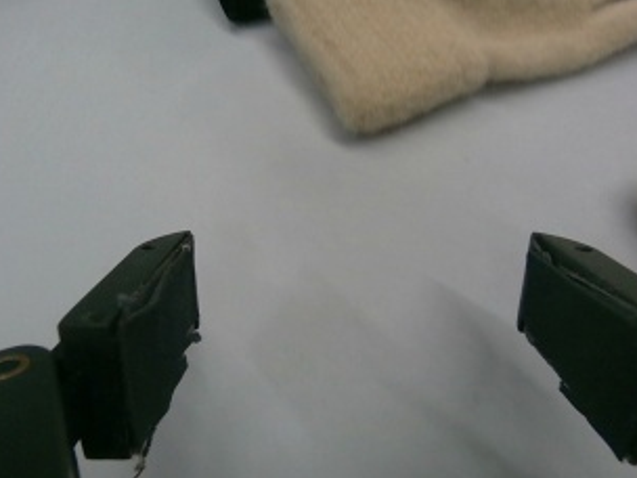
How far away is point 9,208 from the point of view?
0.147 metres

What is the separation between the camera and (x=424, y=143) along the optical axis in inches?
5.82

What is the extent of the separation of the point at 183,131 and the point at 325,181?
55 millimetres

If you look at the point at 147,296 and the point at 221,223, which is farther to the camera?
the point at 221,223

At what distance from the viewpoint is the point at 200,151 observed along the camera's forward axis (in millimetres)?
153

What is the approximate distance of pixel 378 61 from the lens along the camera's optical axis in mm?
144

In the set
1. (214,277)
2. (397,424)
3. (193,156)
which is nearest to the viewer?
(397,424)

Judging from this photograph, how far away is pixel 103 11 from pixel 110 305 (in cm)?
18.4

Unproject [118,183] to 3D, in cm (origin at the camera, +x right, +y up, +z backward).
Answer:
(-6.5, 1.8, -14.8)

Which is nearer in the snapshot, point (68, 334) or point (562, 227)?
point (68, 334)

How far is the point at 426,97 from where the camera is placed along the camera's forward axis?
5.62 inches

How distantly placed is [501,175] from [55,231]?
139 millimetres

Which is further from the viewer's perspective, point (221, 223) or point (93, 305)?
point (221, 223)

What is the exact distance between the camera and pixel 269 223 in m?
0.136

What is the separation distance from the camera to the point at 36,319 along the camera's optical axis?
0.414 feet

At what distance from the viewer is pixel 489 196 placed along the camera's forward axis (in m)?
0.137

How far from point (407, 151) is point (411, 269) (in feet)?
0.137

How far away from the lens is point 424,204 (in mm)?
136

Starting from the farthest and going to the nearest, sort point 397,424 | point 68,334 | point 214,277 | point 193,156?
point 193,156
point 214,277
point 397,424
point 68,334

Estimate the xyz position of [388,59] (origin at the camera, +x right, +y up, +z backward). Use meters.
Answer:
(0.022, 0.057, -0.144)

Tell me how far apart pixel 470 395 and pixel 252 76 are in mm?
131

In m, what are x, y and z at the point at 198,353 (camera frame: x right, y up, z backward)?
(-0.031, -0.030, -0.118)

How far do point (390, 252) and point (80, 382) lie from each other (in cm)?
8.6
